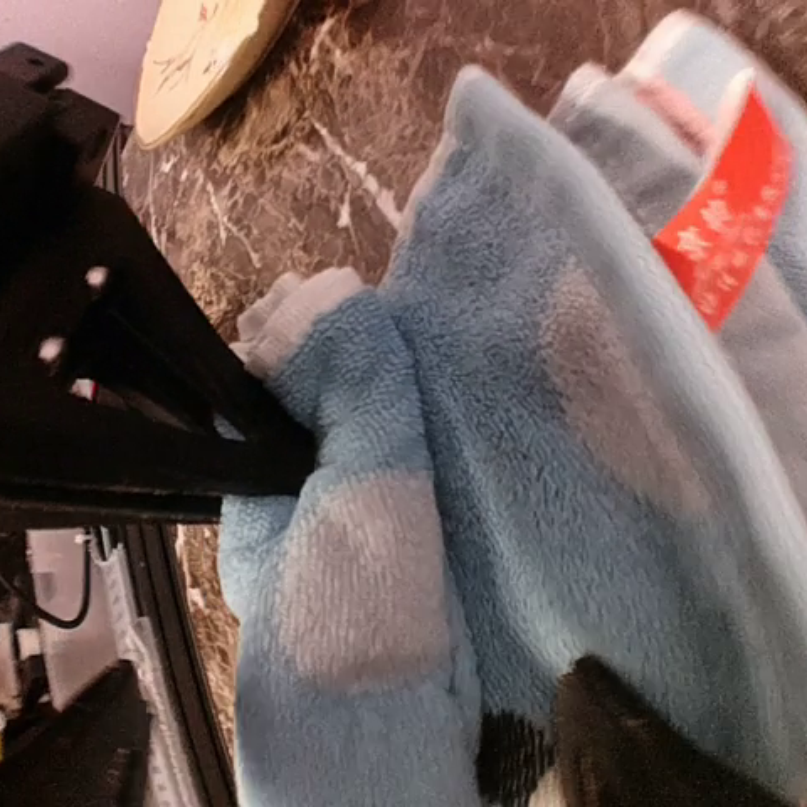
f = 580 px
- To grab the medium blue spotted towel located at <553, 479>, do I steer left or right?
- Right
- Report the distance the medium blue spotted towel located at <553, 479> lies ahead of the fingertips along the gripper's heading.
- About 1.9 cm
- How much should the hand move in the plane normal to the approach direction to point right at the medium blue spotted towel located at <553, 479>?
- 3.5 cm right / 3.4 cm up
